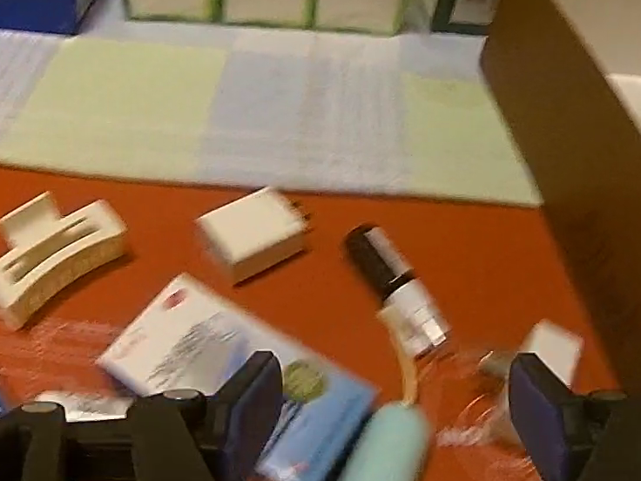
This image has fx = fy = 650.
Would moving the white charger plug rightward in the camera view bring it horizontally closer to the dark-capped bottle near [401, 281]?
yes
Nudge the cream hair clip a little leftward in the picture: are the white charger plug and the cream hair clip then further apart or closer together?
further apart
Would the cream hair clip get closer to the centre if the camera's view shifted right?
no
